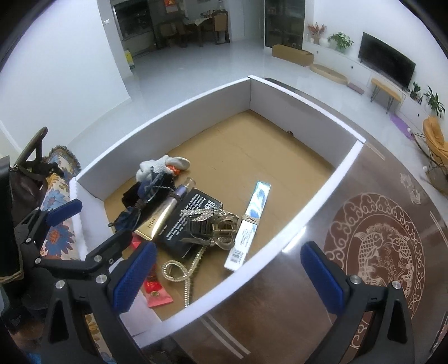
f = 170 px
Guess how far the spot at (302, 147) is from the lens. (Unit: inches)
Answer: 15.4
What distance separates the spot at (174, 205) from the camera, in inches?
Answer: 11.7
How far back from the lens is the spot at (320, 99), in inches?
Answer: 65.4
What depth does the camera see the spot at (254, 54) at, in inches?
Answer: 97.0
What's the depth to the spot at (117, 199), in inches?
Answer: 13.8
